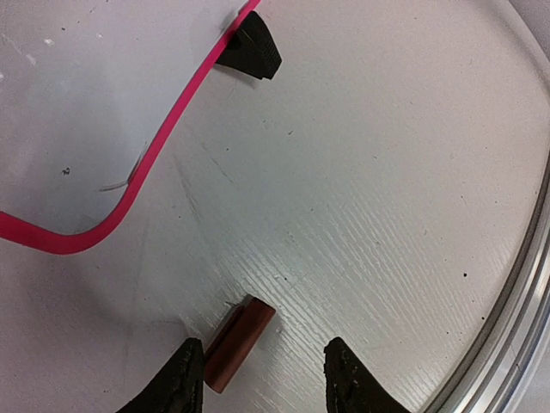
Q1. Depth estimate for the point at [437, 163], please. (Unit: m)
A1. Approx. 0.164 m

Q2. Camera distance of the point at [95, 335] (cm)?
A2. Approx. 10.0 cm

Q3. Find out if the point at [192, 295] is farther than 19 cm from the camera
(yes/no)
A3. No

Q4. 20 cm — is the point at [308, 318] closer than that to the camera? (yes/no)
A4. Yes

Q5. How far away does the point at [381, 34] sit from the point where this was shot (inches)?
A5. Approx. 6.9 in

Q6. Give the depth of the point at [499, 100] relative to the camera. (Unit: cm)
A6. Approx. 21.2 cm

